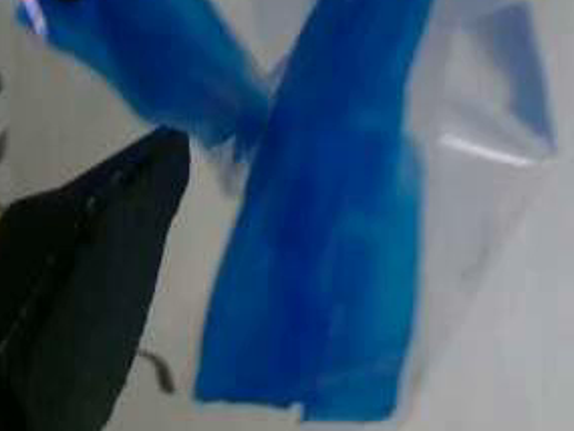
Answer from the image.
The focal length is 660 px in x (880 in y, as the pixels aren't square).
pixel (63, 9) depth estimate: 0.172 meters
lens-to-pixel (538, 141) distance: 0.330 meters
depth at pixel (458, 421): 0.344 meters
measured depth of pixel (486, 141): 0.340 meters
